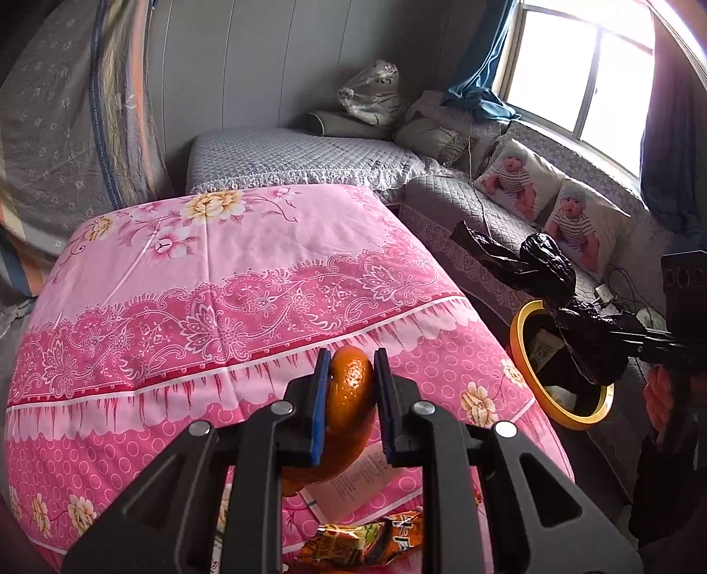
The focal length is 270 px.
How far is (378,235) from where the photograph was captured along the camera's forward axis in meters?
0.449

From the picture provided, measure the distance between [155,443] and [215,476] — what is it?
0.641ft

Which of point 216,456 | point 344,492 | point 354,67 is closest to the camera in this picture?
point 216,456

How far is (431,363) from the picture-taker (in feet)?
0.933

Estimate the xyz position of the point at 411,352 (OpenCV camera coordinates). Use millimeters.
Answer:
(65, 73, 293)

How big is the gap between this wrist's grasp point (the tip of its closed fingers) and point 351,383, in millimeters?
26

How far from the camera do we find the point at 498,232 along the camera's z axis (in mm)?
889

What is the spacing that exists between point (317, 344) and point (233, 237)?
0.234 m

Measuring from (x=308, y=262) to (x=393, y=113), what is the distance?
1835 mm

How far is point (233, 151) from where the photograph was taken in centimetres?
109.2

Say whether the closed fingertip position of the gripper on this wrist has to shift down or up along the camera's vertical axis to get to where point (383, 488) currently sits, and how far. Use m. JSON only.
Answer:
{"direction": "down", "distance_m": 0.129}

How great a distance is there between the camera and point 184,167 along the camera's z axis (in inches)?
56.43

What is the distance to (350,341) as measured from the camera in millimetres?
296

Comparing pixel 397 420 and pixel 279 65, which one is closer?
pixel 397 420

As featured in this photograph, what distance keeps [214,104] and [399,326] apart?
1.799 meters

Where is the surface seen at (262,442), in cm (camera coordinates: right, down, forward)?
(-2.5, 4.2, 6.2)

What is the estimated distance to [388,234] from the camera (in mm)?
455

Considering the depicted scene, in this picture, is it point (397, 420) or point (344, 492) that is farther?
point (344, 492)

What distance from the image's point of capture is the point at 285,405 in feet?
0.265

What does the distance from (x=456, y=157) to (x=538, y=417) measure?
1583 millimetres

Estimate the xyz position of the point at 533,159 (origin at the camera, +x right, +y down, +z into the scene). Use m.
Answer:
(0.930, -0.658, 1.063)

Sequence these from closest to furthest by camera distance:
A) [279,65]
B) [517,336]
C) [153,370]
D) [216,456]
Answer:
[216,456] < [153,370] < [517,336] < [279,65]

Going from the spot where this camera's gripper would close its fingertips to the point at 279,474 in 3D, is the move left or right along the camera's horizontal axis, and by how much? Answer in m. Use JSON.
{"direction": "left", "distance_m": 0.019}

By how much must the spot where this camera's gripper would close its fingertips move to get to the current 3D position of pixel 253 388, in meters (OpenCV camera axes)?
(-0.095, 0.062, 0.105)

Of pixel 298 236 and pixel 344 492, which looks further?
pixel 298 236

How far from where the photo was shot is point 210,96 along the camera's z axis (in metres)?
1.216

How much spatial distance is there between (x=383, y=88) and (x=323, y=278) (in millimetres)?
1787
